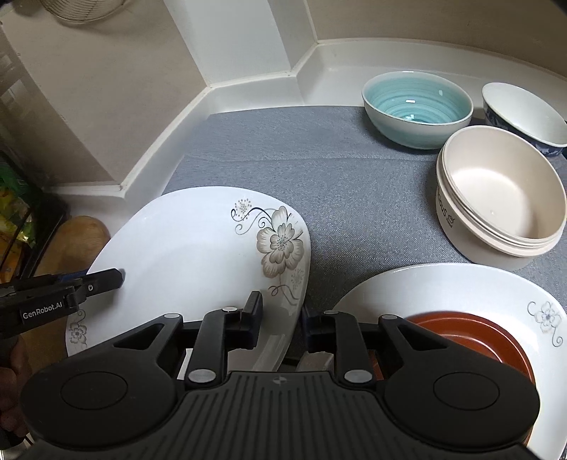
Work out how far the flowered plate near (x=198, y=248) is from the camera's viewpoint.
0.198 metres

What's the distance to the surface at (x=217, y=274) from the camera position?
0.186 metres

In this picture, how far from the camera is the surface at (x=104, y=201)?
0.301 metres

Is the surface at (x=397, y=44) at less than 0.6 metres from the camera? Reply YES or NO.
YES

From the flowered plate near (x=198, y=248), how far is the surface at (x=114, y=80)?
0.242 metres

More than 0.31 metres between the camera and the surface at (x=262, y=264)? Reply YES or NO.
NO

